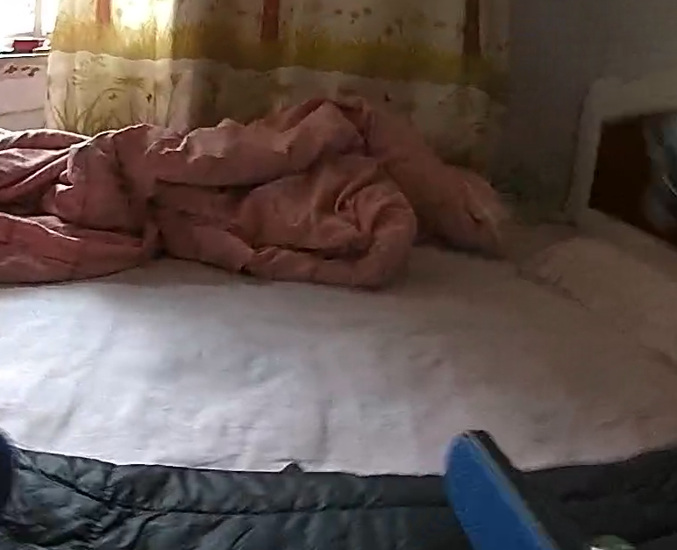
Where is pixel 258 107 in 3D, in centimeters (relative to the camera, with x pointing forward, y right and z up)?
(127.0, -18.7, 41.1)

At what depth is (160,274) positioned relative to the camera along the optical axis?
758 mm

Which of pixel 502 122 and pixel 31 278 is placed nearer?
pixel 31 278

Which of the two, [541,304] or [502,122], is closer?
[541,304]

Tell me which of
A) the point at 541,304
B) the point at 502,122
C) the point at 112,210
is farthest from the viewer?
the point at 502,122

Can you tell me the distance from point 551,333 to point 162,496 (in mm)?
622

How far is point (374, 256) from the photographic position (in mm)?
836

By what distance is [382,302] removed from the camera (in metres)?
0.780

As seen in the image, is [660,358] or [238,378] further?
[660,358]

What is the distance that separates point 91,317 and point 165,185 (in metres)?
0.293

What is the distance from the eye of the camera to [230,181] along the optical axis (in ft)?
2.774

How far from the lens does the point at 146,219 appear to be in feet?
2.677

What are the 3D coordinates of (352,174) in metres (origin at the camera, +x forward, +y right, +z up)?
(0.962, 0.027, 0.180)

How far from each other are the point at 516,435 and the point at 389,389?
14.7 centimetres

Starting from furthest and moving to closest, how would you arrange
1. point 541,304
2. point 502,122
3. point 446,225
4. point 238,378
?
point 502,122 → point 446,225 → point 541,304 → point 238,378

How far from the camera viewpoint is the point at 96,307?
0.626 metres

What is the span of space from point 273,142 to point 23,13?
935mm

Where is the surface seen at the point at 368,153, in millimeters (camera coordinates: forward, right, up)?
(1053, 64, 238)

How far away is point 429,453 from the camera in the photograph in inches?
18.36

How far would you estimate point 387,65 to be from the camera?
48.21 inches

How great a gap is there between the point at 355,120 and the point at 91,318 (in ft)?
2.209

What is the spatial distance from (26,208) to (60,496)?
0.586 meters

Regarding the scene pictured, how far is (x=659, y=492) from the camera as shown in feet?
1.196
